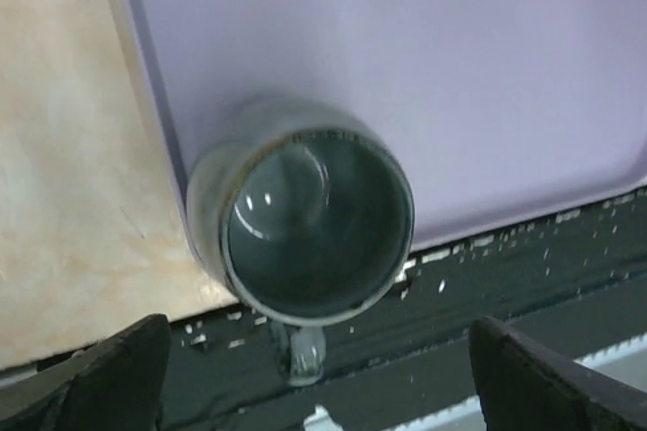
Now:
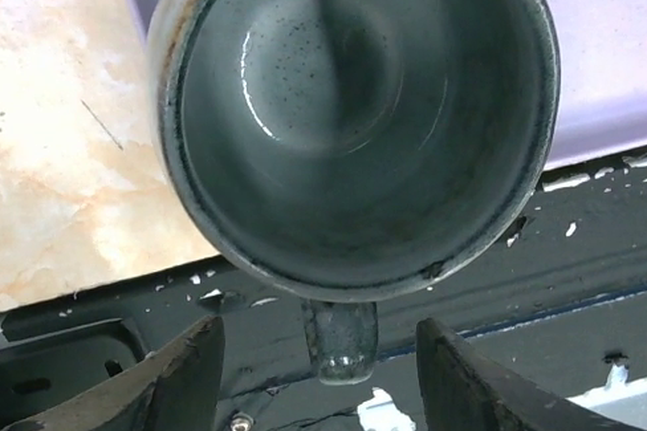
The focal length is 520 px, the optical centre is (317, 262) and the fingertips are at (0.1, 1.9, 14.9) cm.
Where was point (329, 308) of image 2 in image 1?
[297, 332]
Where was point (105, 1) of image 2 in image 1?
[143, 147]
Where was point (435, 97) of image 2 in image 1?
[350, 207]
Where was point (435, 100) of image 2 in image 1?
[350, 209]
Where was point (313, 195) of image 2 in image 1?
[278, 267]
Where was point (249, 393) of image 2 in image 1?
[225, 414]
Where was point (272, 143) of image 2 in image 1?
[252, 236]
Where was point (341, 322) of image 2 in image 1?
[305, 340]
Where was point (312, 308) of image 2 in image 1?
[288, 334]
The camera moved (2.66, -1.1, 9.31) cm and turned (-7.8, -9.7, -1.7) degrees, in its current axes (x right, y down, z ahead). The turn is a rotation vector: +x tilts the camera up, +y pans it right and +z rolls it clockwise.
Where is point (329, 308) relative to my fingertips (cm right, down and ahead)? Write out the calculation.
Match in image 1: (297, 332)
Lens distortion: small
Corrected for the turn = (297, 332) rotated by (7.8, 9.7, 1.7) degrees = (384, 262)
Parallax in x = 384 - 329 = 55 px
Pixels from centre = 384 - 317 = 67 px
Depth = (focal length · move right - pixels from centre · move ahead) / parallax = (520 · 2.66 - 67 · 9.31) / 55 = (1383.2 - 623.77) / 55 = 759.43 / 55 = 13.8 cm
Right of the camera = (x - centre x) · depth / focal length = (329 - 317) · 13.8 / 520 = 0.3 cm
Down from the camera = (y - centre y) · depth / focal length = (308 - 262) · 13.8 / 520 = 1.2 cm
From the fingertips = (right, down, depth) - fingertips = (0.3, 1.2, 13.8) - (0.1, 1.9, 14.9) = (0.2, -0.7, -1.1) cm
Between the fingers? maybe
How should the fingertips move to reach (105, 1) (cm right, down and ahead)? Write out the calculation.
Match in image 1: (143, 147)
Lens distortion: small
Corrected for the turn = (143, 147) rotated by (7.8, 9.7, 1.7) degrees = (236, 72)
Parallax in x = 236 - 105 = 131 px
Pixels from centre = 236 - 317 = -81 px
Depth = (focal length · move right - pixels from centre · move ahead) / parallax = (520 · 2.66 - (-81) · 9.31) / 131 = (1383.2 - (-754.11)) / 131 = 2137.31 / 131 = 16.3 cm
Right of the camera = (x - centre x) · depth / focal length = (105 - 317) · 16.3 / 520 = -6.6 cm
Down from the camera = (y - centre y) · depth / focal length = (1 - 262) · 16.3 / 520 = -8.2 cm
From the fingertips = (right, down, depth) - fingertips = (-6.6, -8.2, 16.3) - (0.1, 1.9, 14.9) = (-6.7, -10.1, 1.4) cm
Between the fingers? no
